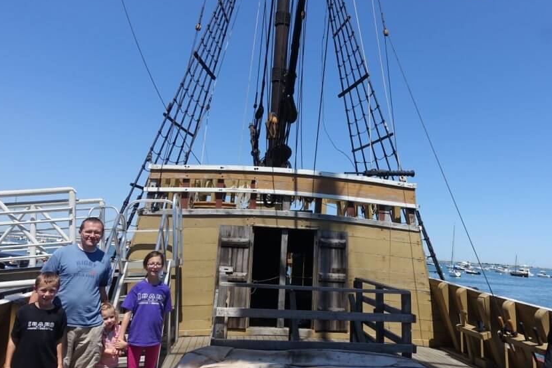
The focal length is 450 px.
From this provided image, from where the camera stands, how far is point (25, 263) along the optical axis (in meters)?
12.8

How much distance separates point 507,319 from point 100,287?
4868 mm

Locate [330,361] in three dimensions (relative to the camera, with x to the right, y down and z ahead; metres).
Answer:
(0.53, 1.73, 4.39)

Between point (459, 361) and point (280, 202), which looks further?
point (280, 202)

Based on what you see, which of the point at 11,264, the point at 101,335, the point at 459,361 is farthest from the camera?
the point at 11,264

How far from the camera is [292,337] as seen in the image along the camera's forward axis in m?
5.80

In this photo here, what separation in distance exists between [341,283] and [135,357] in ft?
13.9

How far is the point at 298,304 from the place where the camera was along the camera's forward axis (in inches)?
412

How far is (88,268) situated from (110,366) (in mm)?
896

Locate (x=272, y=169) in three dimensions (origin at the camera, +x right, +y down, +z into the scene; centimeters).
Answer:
(-6, -25, 784)

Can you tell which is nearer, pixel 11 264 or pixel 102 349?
pixel 102 349

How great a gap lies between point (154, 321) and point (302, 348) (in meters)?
1.89

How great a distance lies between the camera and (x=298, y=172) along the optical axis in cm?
779

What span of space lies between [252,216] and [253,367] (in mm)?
3633

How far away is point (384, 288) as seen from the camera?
6.17 metres

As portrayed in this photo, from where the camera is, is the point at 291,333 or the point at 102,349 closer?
the point at 102,349

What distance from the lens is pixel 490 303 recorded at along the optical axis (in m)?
6.11

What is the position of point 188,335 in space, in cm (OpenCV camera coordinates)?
(-135, 236, 713)

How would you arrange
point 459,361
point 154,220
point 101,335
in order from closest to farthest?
1. point 101,335
2. point 459,361
3. point 154,220

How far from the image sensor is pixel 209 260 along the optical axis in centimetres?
738

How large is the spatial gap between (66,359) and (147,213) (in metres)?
4.26

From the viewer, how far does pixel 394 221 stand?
7960 millimetres

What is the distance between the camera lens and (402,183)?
8024mm
